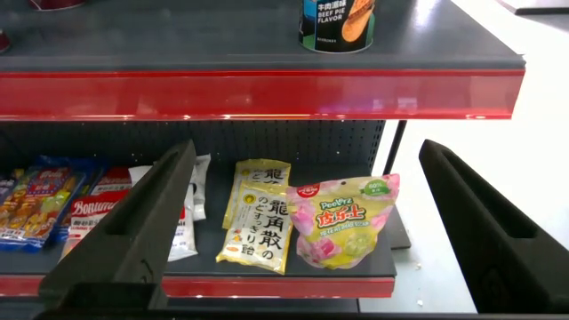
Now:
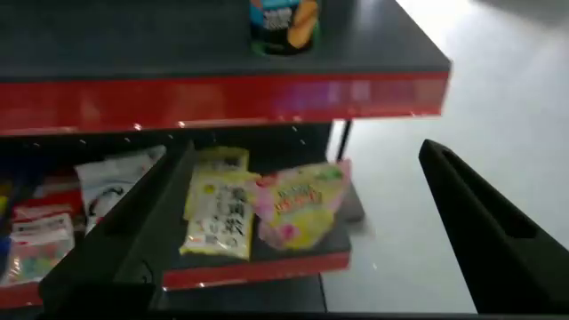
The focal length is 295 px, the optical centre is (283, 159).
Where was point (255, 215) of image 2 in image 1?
[293, 228]
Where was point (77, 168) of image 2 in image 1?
[131, 170]
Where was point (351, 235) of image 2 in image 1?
[396, 261]
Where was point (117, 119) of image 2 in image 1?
[170, 111]
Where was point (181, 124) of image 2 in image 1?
[228, 118]
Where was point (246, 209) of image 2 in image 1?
[285, 222]
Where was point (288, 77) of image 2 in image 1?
[337, 72]
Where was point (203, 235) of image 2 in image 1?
[240, 245]
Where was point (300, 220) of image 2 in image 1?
[340, 237]
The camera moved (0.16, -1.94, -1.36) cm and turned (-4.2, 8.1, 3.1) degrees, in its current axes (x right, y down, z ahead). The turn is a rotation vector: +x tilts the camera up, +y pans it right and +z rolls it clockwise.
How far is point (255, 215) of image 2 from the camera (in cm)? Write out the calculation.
Same point in image 1: (293, 228)
Lens distortion: small
Without the rotation = (293, 228) rotated by (4.2, -8.1, -3.1) degrees = (254, 206)
Parallax in y = 206 - 215 = -9 px, too small to triangulate
Depth ≈ 63.1 cm
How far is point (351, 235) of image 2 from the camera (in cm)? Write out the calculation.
Same point in image 1: (396, 261)
Lens distortion: small
Without the rotation = (396, 261) rotated by (4.2, -8.1, -3.1) degrees = (353, 229)
Parallax in y = 229 - 235 = -6 px, too small to triangulate
Depth ≈ 117.2 cm
